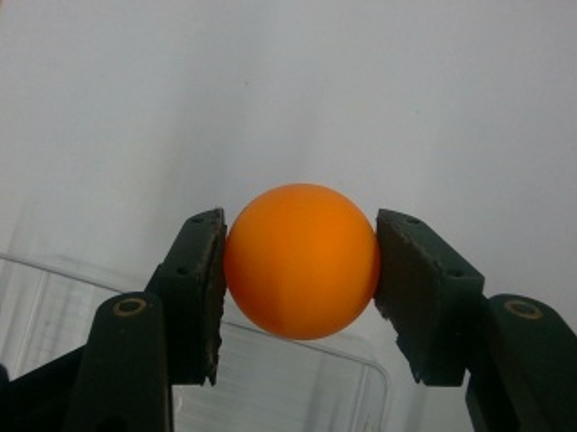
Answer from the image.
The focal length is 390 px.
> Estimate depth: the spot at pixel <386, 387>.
259 mm
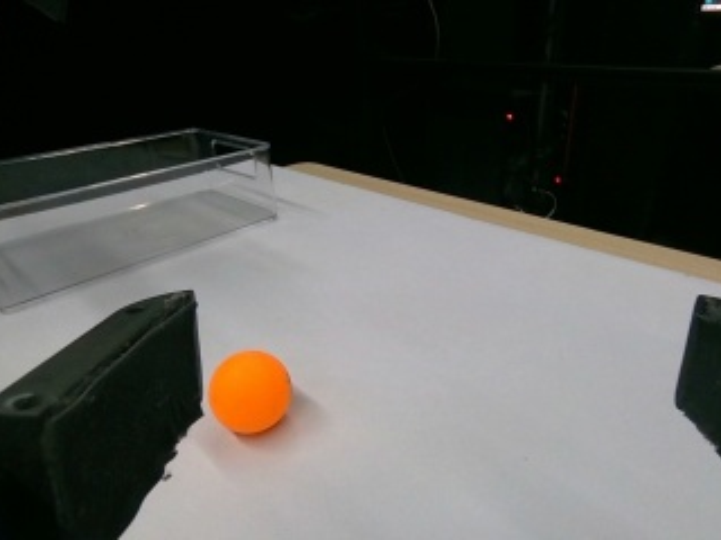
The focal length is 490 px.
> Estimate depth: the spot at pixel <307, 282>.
395 mm
